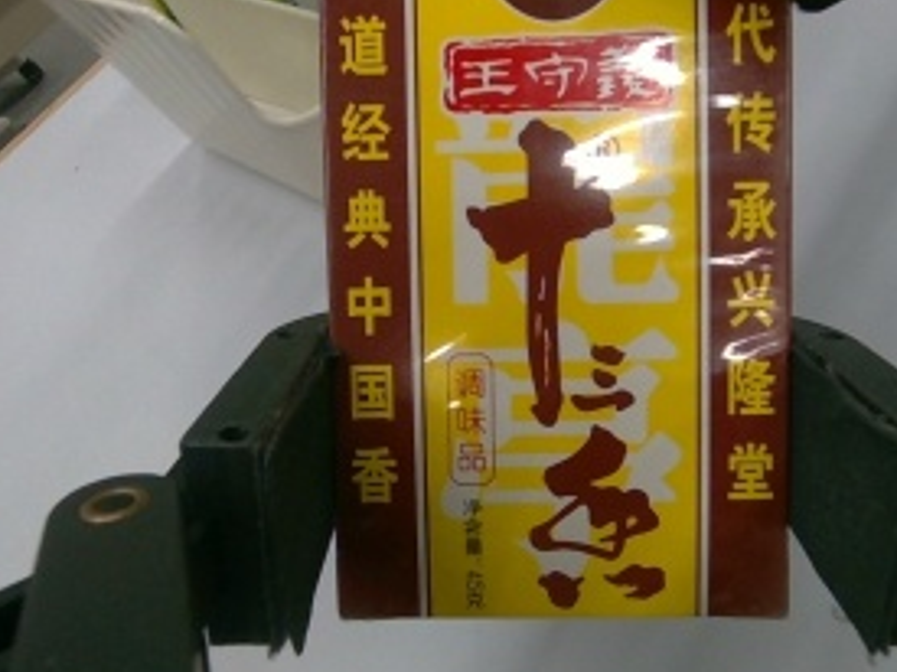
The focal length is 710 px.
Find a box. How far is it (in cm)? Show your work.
Position in the image: (559, 112)
Opposite edges: (333, 275), (787, 272)
Size in pixels = sqrt((787 - 333)^2 + (275 - 272)^2) = 454 px
Actual size ≈ 5.2 cm
Distance from the camera = focal length * actual size / size in pixels = 710 * 5.2 / 454 = 8.1 cm
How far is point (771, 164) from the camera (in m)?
0.079
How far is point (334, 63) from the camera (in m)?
0.080
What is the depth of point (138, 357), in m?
0.256
